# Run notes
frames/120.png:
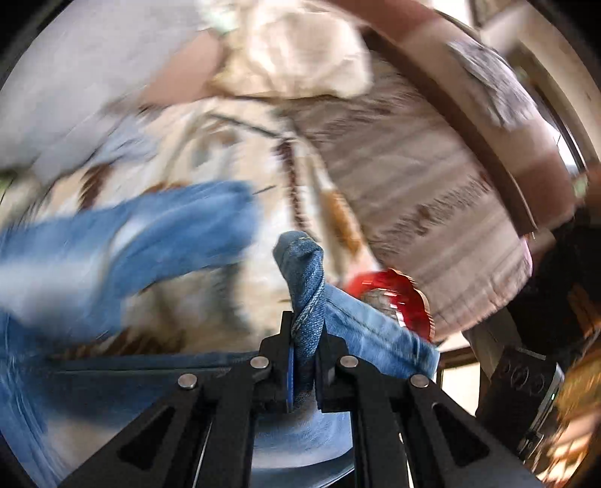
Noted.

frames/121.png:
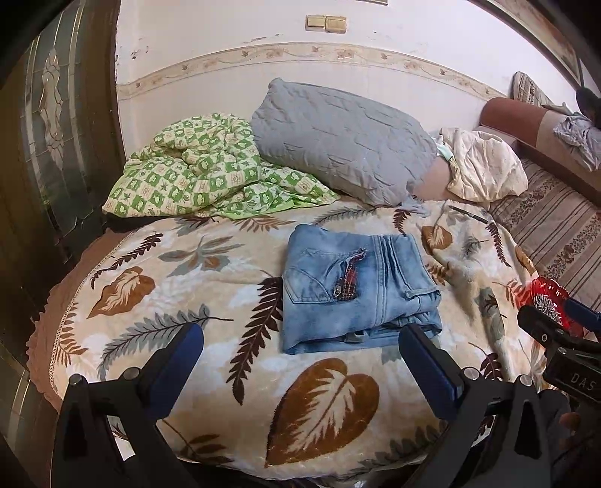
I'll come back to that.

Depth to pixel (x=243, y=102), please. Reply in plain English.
The camera is 32.0 inches from pixel (x=243, y=102).
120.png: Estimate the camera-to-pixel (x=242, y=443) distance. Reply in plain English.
Around 1.7 inches.
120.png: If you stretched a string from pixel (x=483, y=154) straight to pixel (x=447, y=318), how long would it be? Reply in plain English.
Just about 14.5 inches.
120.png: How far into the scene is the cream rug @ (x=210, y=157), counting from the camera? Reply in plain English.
Depth: 10.9 inches.
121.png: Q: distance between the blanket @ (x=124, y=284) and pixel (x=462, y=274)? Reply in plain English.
Estimated: 24.4 inches.
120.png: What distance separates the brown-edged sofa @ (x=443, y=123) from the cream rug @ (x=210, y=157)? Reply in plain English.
18.6 inches or so.
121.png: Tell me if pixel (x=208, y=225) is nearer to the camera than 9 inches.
no
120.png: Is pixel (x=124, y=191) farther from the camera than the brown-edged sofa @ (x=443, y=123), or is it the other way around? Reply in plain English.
The brown-edged sofa @ (x=443, y=123), by depth.
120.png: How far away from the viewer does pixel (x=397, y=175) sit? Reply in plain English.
Looks like 15.9 inches.
